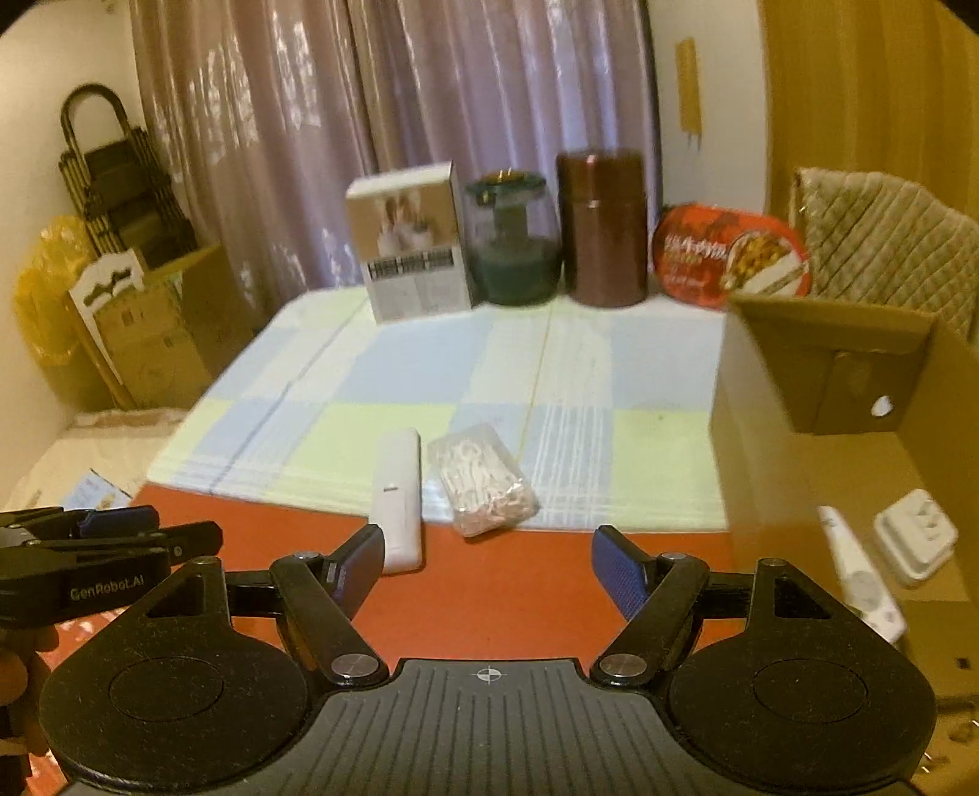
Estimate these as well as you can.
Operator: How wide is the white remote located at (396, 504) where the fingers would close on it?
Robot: 1.5 inches
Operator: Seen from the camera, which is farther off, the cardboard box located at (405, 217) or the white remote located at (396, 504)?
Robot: The cardboard box
